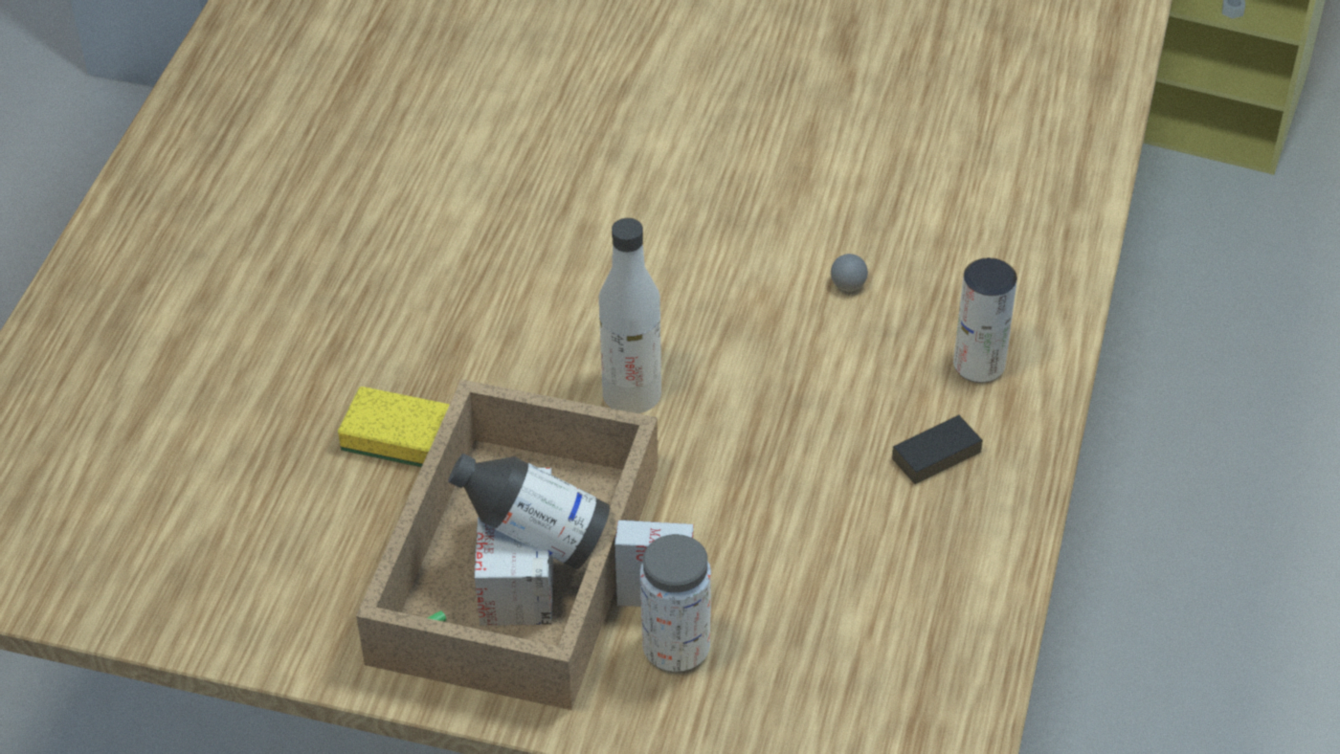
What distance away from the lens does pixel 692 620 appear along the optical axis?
217.6 centimetres

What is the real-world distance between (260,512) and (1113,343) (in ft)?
5.365

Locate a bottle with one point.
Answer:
(533, 506)

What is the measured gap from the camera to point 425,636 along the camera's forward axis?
85.84 inches

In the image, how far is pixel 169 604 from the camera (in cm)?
229.0

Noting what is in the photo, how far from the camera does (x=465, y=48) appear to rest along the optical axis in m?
2.842

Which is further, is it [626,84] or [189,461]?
[626,84]

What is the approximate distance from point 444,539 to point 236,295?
16.27 inches

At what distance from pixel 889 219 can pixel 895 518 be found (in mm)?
420

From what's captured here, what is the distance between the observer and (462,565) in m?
2.315

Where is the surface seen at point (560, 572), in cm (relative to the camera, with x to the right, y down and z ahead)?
(-10.4, 18.6, 230.9)

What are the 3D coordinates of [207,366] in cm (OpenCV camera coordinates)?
(-47.7, -1.0, 249.8)

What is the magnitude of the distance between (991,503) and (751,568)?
0.814 ft

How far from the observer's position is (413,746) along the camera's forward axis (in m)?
3.124

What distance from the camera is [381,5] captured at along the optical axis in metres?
2.897

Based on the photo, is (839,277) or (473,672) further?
(839,277)

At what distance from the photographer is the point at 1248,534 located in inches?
131.97
